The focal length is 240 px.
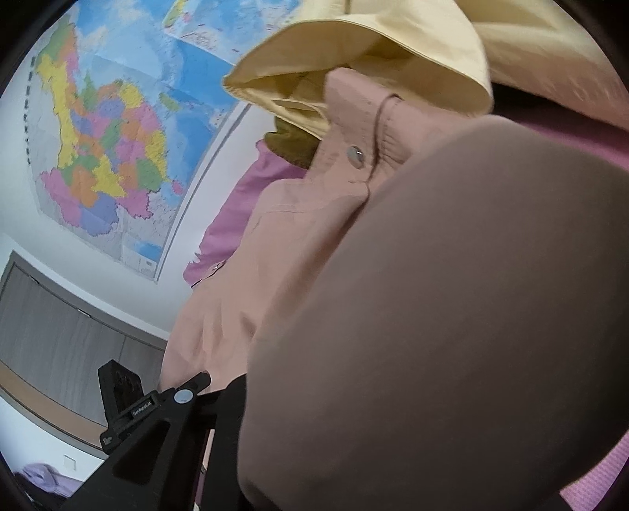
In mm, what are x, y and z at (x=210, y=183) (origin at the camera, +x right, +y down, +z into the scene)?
(-196, -163, 404)

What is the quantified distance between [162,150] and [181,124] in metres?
0.073

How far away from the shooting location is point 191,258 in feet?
1.982

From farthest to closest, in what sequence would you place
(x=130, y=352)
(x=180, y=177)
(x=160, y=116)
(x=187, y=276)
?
(x=130, y=352)
(x=187, y=276)
(x=180, y=177)
(x=160, y=116)

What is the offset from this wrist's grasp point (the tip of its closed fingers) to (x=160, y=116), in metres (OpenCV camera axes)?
(-0.261, -0.294, 0.154)

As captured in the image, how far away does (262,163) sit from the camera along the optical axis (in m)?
0.349

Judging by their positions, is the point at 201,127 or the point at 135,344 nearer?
the point at 201,127

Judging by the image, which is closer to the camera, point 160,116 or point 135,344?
point 160,116

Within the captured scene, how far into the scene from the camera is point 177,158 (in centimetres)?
35.6

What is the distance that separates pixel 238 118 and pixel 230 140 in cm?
4.2

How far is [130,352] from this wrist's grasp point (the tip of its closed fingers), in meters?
1.536

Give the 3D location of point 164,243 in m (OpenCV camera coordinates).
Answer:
(-0.406, -0.071, 0.560)

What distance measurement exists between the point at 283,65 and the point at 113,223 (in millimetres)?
643

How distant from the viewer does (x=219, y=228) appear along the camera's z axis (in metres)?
0.466

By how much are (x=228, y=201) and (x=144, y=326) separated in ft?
4.054

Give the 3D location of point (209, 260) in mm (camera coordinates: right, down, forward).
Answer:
(-252, -22, 540)

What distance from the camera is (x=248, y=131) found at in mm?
324

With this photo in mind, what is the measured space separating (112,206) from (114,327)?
1.060 m

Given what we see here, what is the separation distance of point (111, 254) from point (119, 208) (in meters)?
0.278

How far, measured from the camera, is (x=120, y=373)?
0.389 feet

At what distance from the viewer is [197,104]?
11.01 inches

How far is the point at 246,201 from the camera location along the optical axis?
39.7 centimetres

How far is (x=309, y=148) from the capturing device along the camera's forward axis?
22.2 centimetres

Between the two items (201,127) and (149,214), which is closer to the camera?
(201,127)

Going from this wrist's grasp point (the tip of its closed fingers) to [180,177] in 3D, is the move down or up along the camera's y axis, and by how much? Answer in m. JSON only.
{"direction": "up", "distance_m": 0.215}

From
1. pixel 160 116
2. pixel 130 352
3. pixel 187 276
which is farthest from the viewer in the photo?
pixel 130 352
